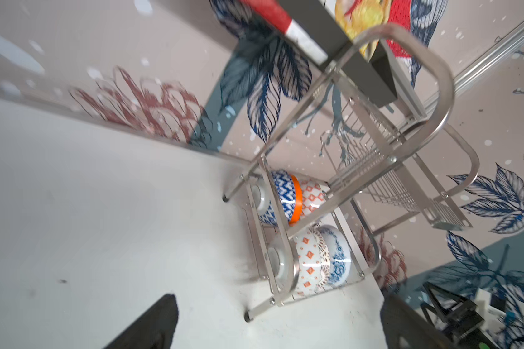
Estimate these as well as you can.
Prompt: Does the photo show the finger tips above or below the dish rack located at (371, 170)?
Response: In the photo, the finger tips are below the dish rack located at (371, 170).

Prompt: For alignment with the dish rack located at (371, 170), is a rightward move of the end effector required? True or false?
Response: True.

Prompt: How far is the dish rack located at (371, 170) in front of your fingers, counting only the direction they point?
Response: Still 0.154 meters.

